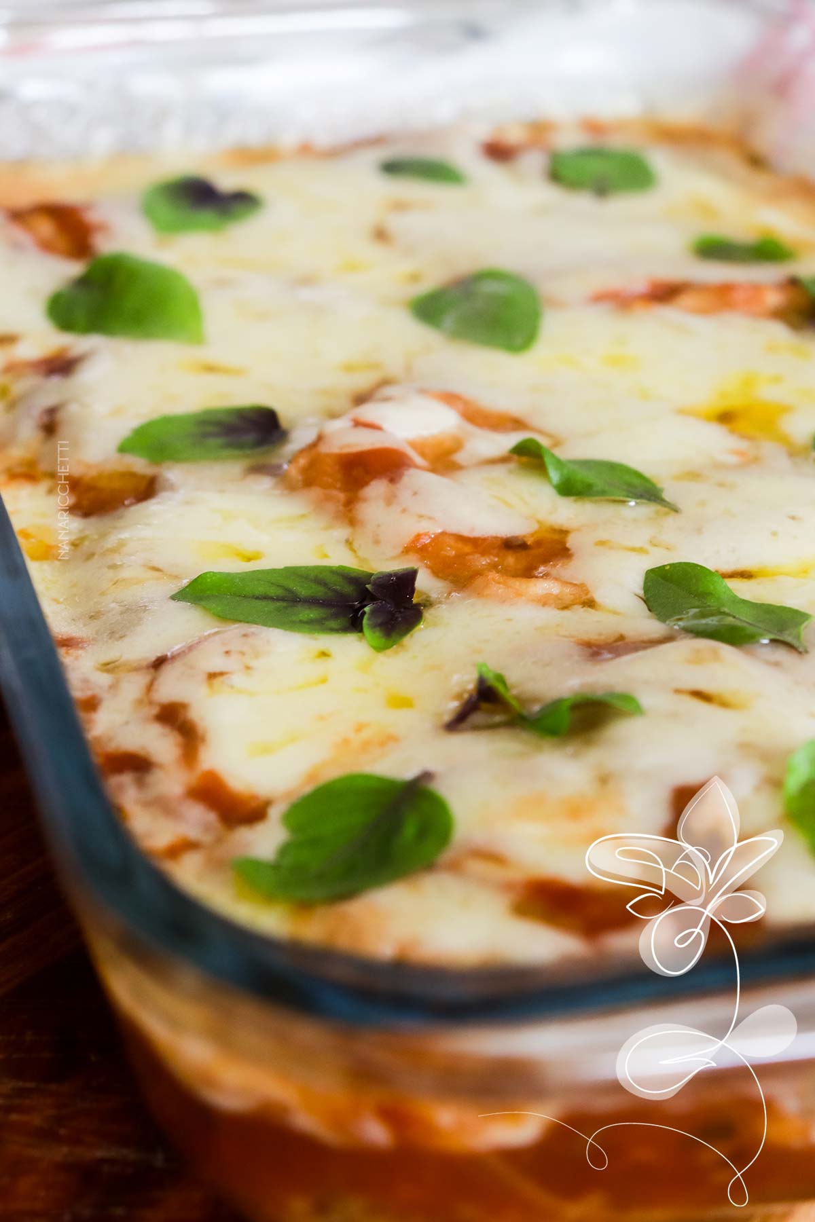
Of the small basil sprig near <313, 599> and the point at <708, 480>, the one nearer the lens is the small basil sprig near <313, 599>.
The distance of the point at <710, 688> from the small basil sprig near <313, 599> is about 6.5 centimeters.
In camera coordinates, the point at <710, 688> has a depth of 28.8 centimeters.
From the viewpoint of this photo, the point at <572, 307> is 41.4 centimeters away.
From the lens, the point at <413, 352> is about 39.6 centimeters away.
